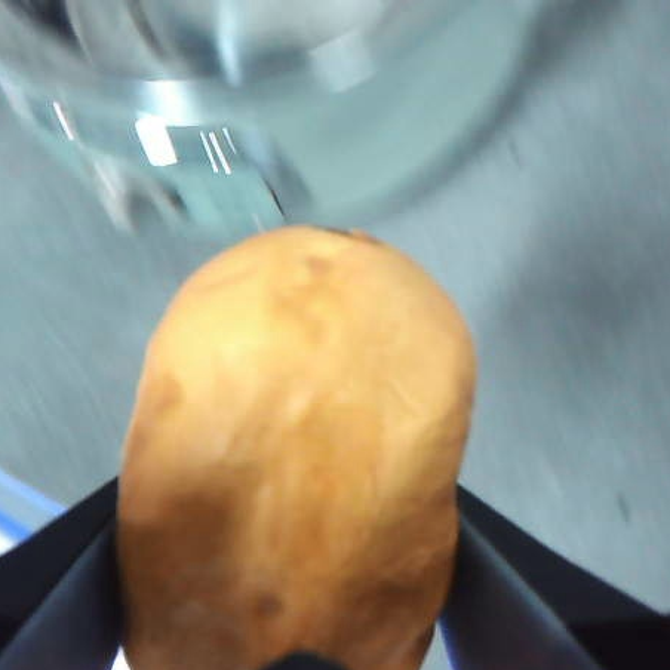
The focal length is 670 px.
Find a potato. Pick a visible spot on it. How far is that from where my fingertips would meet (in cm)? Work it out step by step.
Where the fingertips would meet: at (292, 482), depth ≈ 13.4 cm
Potato: at (297, 475), depth ≈ 8.4 cm
Ahead = object depth - fingertip depth = 8.4 - 13.4 = -5.0 cm
Right of the fingertips ≈ 0.1 cm
Down from the fingertips ≈ -1.1 cm
Distance = sqrt(ahead^2 + right^2 + down^2) = sqrt((-5.0)^2 + 0.1^2 + (-1.1)^2) = 5.1 cm
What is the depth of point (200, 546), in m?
0.09
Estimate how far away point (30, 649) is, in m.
0.08
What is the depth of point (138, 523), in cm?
9.4
